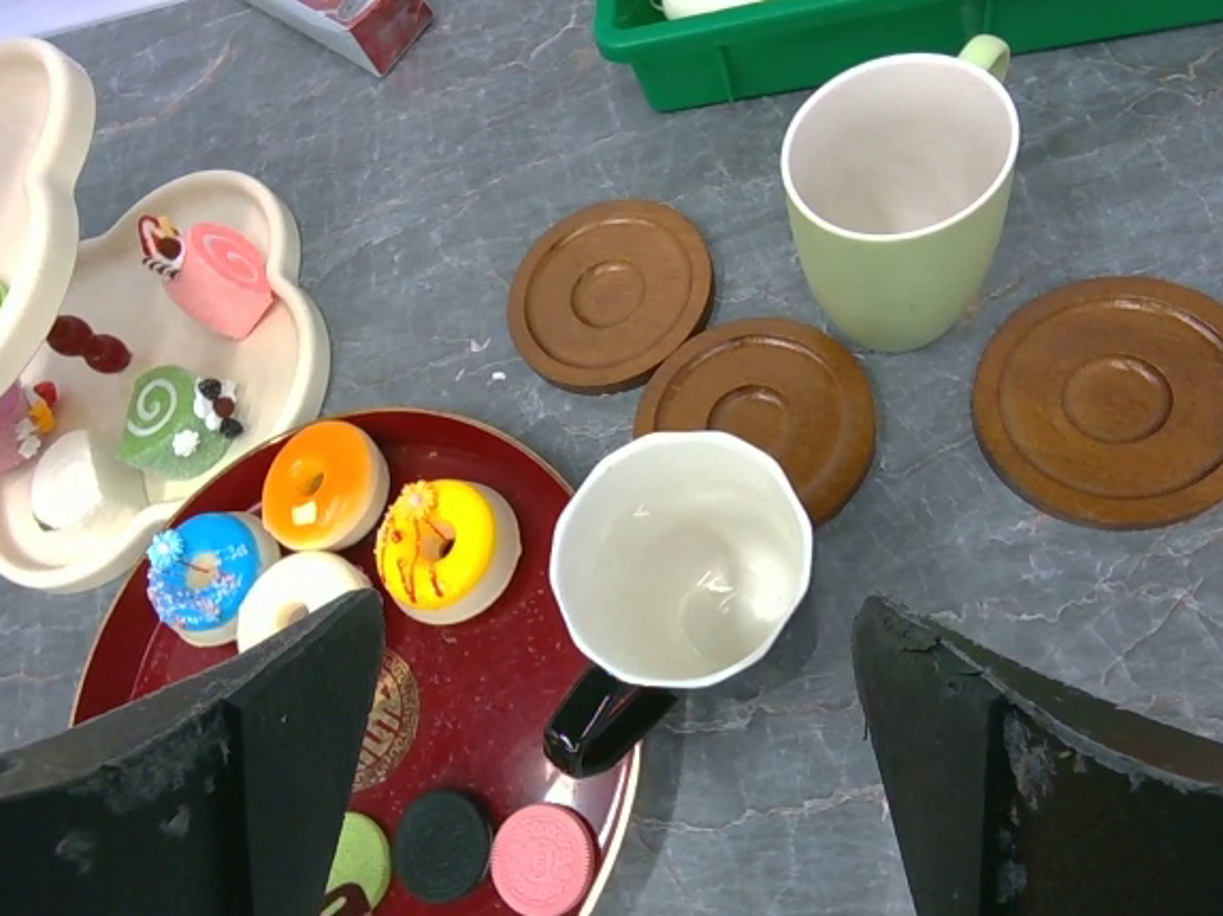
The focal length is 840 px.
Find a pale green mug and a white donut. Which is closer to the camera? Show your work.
Pale green mug: pixel (900, 150), depth ≈ 33.9 cm
White donut: pixel (310, 580), depth ≈ 39.4 cm
Compare the depths: 33.9 < 39.4
Closer: pale green mug
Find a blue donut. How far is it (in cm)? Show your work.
Location: (214, 537)
Opposite edges: (204, 514), (204, 629)
Apparent size = 629 − 514 = 115 px
Physical size ≈ 6.0 cm
Depth = focal length × physical size ÷ apparent size = 840 × 6.0 ÷ 115 = 43.8 cm
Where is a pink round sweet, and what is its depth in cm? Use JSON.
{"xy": [546, 842], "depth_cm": 34.4}
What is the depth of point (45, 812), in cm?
6.4
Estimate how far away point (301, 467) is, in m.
0.418
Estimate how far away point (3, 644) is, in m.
0.486
